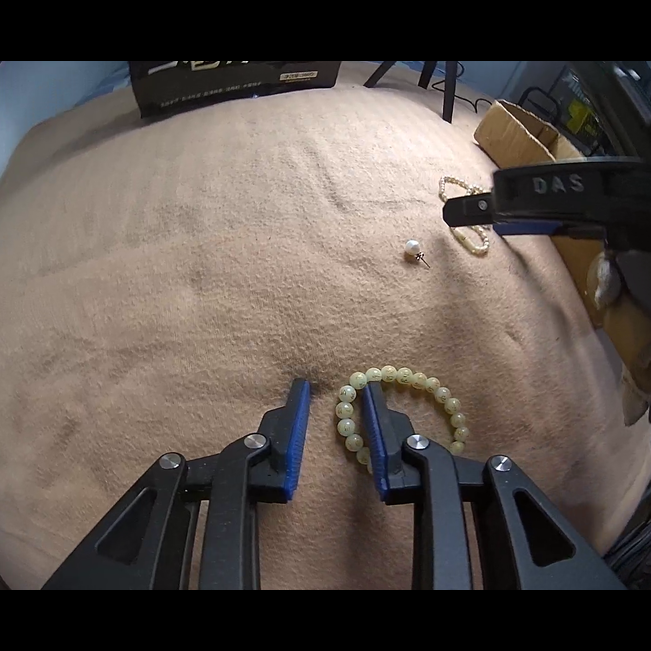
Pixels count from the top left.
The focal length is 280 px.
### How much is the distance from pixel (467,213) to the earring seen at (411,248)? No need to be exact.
40 mm

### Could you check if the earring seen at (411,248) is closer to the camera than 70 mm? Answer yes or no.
No

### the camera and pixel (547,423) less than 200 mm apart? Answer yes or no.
Yes

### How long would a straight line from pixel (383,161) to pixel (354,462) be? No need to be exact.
208 mm

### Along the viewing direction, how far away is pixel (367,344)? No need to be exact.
132 mm

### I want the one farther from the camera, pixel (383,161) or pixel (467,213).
Pixel (383,161)

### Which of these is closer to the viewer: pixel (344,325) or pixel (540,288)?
Pixel (344,325)

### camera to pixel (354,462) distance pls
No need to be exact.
111 mm

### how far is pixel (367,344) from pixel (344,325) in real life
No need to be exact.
14 mm

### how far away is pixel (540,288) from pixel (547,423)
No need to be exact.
102 mm

